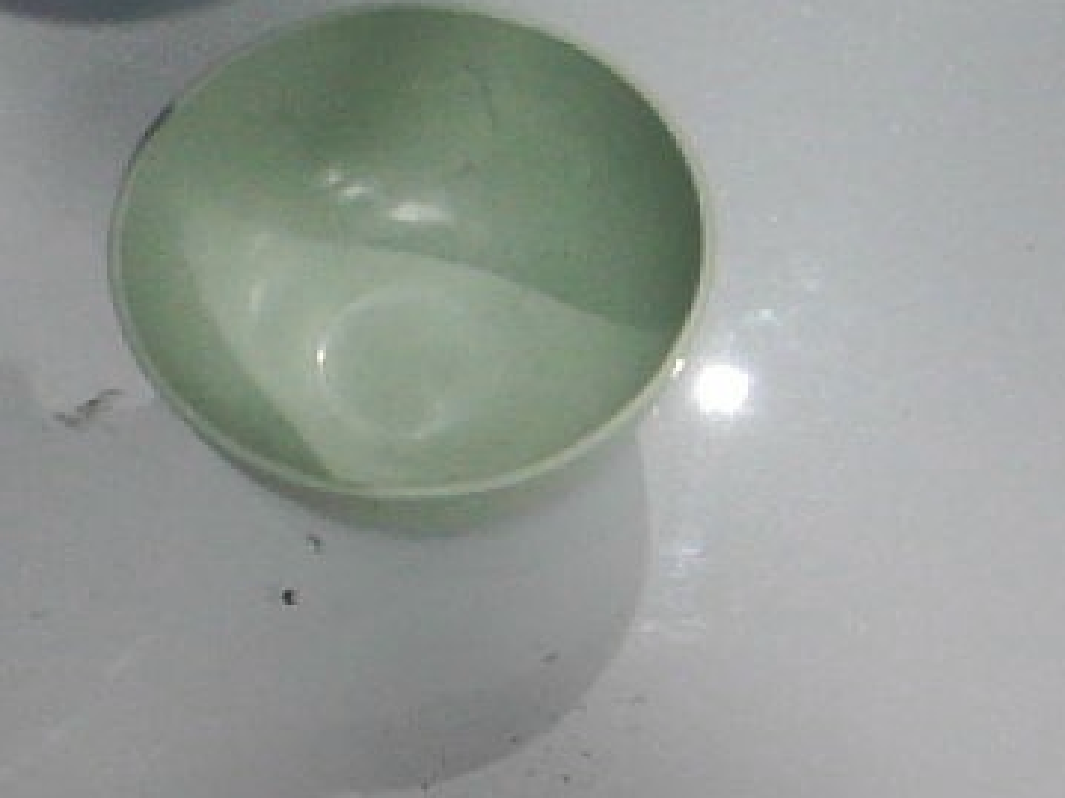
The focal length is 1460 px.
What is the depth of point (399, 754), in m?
0.34
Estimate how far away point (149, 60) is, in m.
0.42
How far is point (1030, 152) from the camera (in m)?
0.41
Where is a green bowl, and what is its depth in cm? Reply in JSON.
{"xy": [407, 256], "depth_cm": 38.8}
